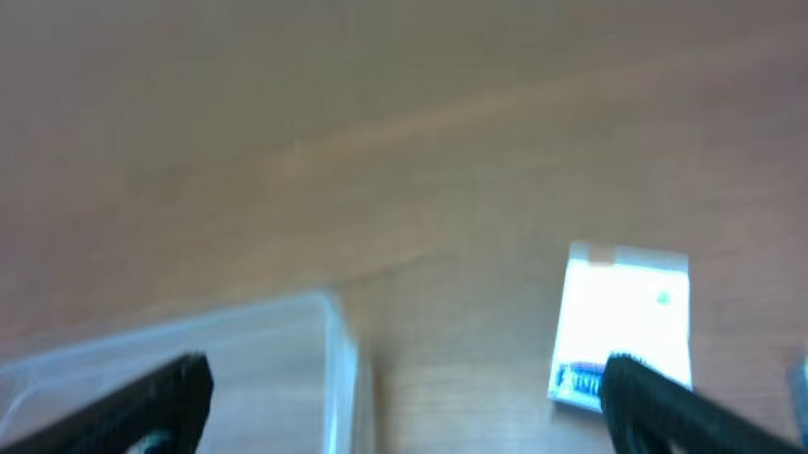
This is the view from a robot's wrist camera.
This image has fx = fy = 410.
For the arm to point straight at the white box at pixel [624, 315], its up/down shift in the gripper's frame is 103 millimeters down.
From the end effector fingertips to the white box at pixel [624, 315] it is 245 millimeters.
